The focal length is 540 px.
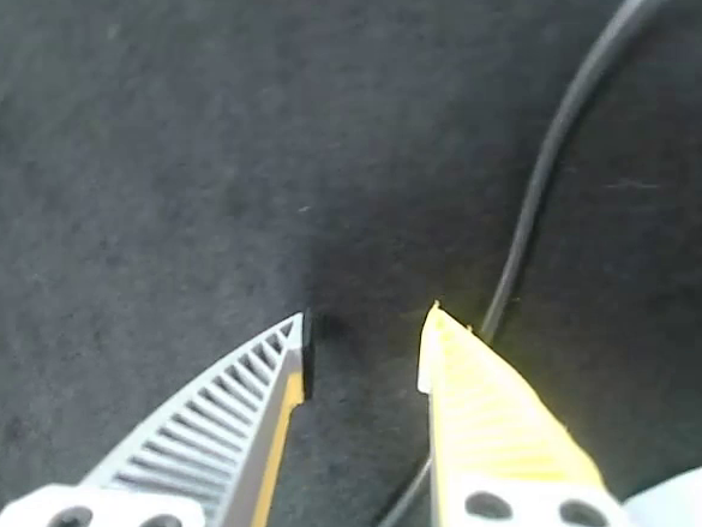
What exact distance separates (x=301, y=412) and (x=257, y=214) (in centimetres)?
5.0

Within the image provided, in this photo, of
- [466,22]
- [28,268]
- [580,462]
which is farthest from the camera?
[28,268]

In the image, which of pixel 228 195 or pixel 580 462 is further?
pixel 228 195

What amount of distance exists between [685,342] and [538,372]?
0.106 feet

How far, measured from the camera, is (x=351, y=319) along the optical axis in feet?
0.42

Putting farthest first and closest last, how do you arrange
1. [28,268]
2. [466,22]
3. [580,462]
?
[28,268] > [466,22] > [580,462]

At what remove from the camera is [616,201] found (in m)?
0.12

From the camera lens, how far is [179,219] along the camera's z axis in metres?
0.12

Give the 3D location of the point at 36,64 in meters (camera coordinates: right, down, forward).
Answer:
(-0.069, -0.044, 0.117)

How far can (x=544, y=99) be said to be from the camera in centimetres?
11.2

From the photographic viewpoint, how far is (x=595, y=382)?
127 mm

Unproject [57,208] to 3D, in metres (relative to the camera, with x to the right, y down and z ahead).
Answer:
(-0.069, -0.013, 0.126)

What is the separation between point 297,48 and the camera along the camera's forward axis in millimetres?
113

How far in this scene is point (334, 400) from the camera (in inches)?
5.27

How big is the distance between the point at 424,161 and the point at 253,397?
60mm

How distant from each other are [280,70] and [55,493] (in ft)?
0.28

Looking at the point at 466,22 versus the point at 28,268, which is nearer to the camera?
the point at 466,22

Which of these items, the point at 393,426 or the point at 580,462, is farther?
the point at 393,426

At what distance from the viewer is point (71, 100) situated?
119 mm

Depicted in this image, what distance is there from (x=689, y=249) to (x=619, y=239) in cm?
1.5

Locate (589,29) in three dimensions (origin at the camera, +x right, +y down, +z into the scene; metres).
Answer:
(0.047, -0.046, 0.108)

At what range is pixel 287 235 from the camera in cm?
12.4

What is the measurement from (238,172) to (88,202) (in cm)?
3.6
